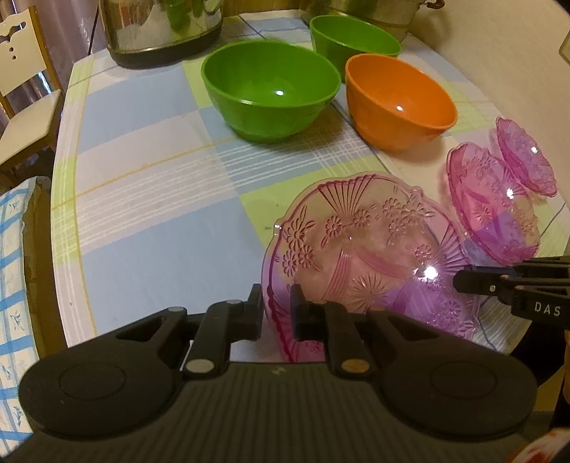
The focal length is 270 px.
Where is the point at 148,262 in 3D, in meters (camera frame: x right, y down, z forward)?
(-0.121, 0.032, 0.223)

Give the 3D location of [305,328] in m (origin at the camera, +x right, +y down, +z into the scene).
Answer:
(0.010, 0.039, 0.098)

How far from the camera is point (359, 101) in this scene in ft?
0.848

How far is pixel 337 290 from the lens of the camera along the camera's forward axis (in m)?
0.199

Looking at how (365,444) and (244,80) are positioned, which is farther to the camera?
(244,80)

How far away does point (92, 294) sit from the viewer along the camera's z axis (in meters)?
0.202

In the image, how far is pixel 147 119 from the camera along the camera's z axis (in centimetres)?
30.3

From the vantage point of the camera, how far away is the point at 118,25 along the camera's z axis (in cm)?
27.0

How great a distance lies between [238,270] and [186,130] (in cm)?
18.9

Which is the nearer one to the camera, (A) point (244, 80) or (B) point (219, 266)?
(B) point (219, 266)

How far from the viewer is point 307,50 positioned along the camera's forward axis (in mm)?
280

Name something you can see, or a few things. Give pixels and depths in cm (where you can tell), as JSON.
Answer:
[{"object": "white chair", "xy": [21, 71]}, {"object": "checked-cloth table", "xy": [143, 214], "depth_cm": 24.3}]

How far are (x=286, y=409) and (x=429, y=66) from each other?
67.6 centimetres

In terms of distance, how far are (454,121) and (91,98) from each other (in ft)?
1.737

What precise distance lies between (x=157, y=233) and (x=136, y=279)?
1.91 inches

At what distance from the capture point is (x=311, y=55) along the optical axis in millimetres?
280

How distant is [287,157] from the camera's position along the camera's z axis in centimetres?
29.2

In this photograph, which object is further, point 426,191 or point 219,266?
point 426,191
